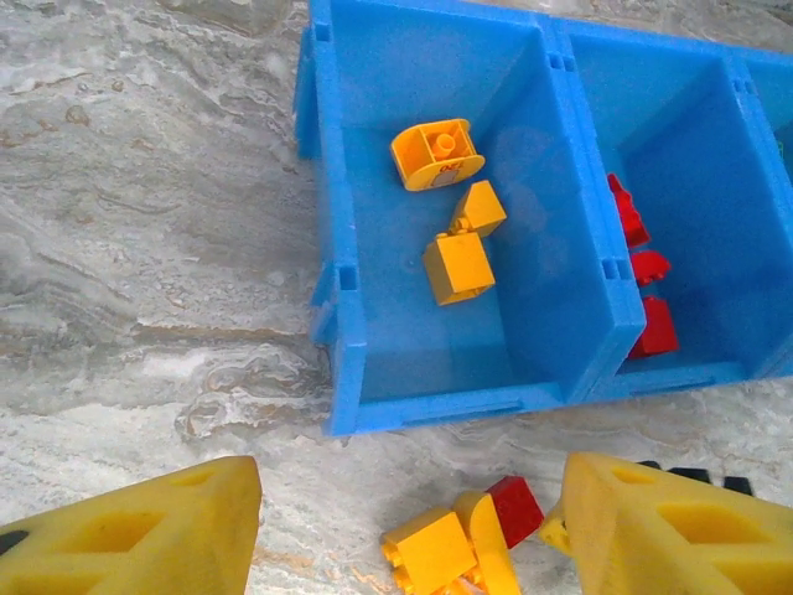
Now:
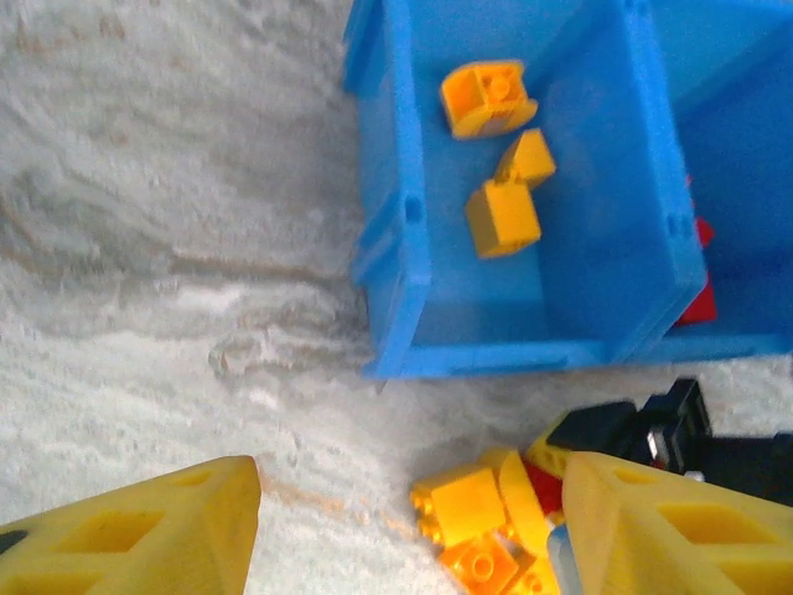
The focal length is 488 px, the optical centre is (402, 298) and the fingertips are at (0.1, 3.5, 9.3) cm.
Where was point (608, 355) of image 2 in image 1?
[565, 396]
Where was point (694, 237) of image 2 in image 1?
[631, 280]
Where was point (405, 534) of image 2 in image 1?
[377, 587]
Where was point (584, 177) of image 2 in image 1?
[534, 222]
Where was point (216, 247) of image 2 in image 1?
[179, 315]
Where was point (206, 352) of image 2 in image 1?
[172, 418]
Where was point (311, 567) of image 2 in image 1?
out of view
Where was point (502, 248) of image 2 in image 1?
[460, 295]
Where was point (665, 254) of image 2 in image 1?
[604, 298]
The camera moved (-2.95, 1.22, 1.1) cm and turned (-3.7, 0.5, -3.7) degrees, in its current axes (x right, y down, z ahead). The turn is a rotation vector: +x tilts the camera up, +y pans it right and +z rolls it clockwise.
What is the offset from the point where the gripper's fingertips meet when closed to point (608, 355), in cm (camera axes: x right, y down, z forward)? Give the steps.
Same point in image 1: (565, 396)
Lens distortion: small
Corrected for the turn = (565, 396) rotated by (3.7, -0.5, 3.7) degrees = (553, 373)
Shift in x = 553 − 608 = -55 px
Pixels from centre = 553 − 402 = 151 px
Depth = (focal length × move right − pixels from centre × move ahead) ÷ shift = (488 × (-2.95) − 151 × 1.1) ÷ (-55) = (-1439.6 − 166.1) ÷ (-55) = -1605.7 ÷ (-55) = 29.2 cm
Right of the camera = (x − centre x) × depth ÷ focal length = (608 − 402) × 29.2 ÷ 488 = 12.3 cm
Down from the camera = (y − centre y) × depth ÷ focal length = (355 − 298) × 29.2 ÷ 488 = 3.4 cm
From the fingertips = (right, down, depth) − fingertips = (12.3, 3.4, 29.2) − (0.1, 3.5, 9.3) = (12.2, -0.1, 19.9) cm
Between the fingers? no
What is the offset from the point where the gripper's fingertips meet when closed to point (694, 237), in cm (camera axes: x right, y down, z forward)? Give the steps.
Same point in image 1: (631, 280)
Lens distortion: small
Corrected for the turn = (631, 280) rotated by (3.7, -0.5, 3.7) degrees = (628, 263)
Shift in x = 628 − 694 = -66 px
Pixels from centre = 628 − 402 = 226 px
Depth = (focal length × move right − pixels from centre × move ahead) ÷ shift = (488 × (-2.95) − 226 × 1.1) ÷ (-66) = (-1439.6 − 248.6) ÷ (-66) = -1688.2 ÷ (-66) = 25.6 cm
Right of the camera ≈ 15.5 cm
Down from the camera ≈ -3.2 cm
From the fingertips = (right, down, depth) − fingertips = (15.5, -3.2, 25.6) − (0.1, 3.5, 9.3) = (15.4, -6.7, 16.3) cm
Between the fingers? no
